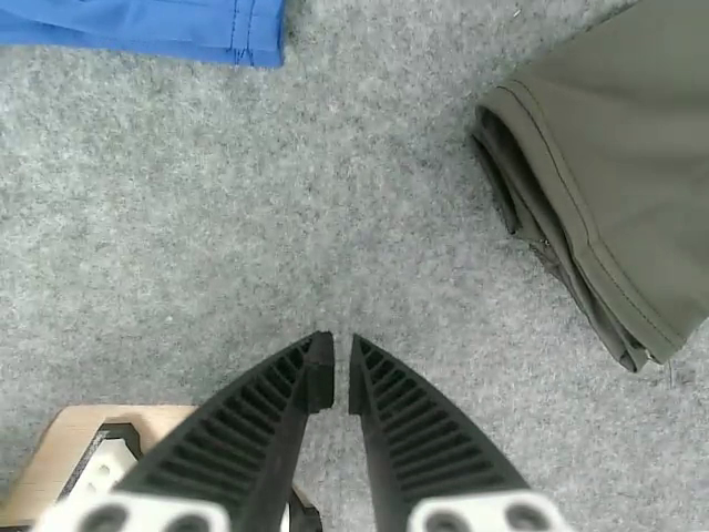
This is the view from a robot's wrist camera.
The estimated depth of the point at (656,155) from the camera is 23.9 centimeters.
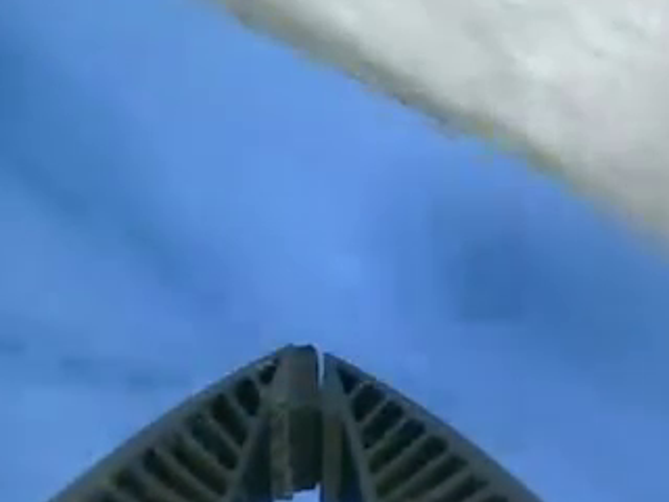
The estimated depth of the point at (3,193) from the camera is 15.2 centimeters.
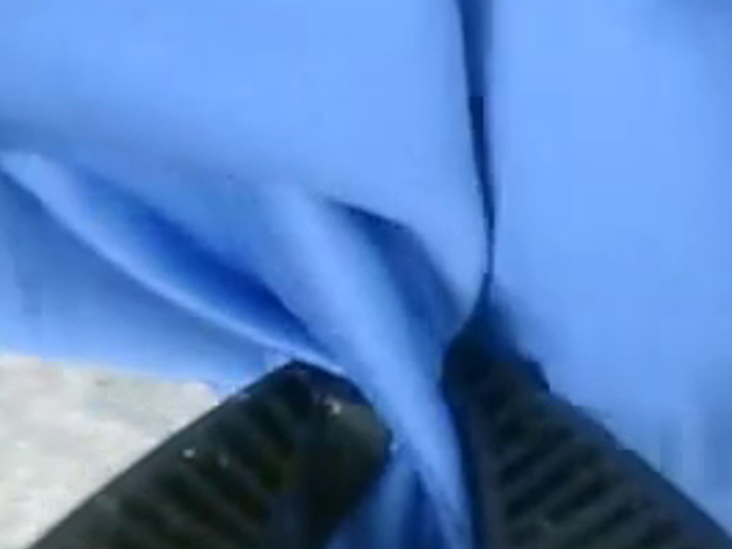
The estimated depth of the point at (722,246) from the camera is 12.7 centimeters.
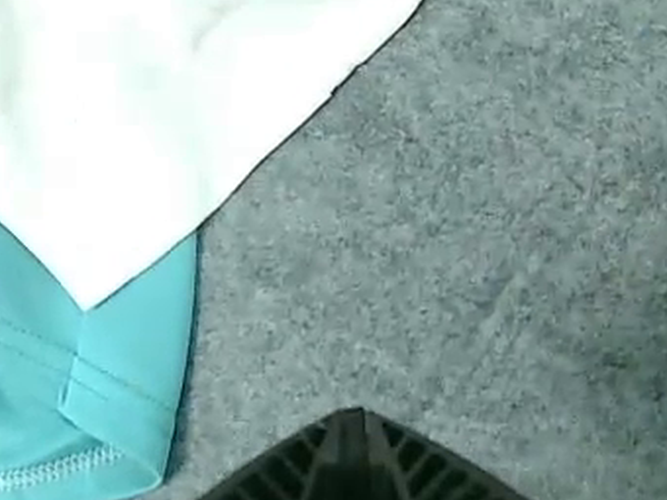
The estimated depth of the point at (124,420) from the camera is 26.7 centimeters.
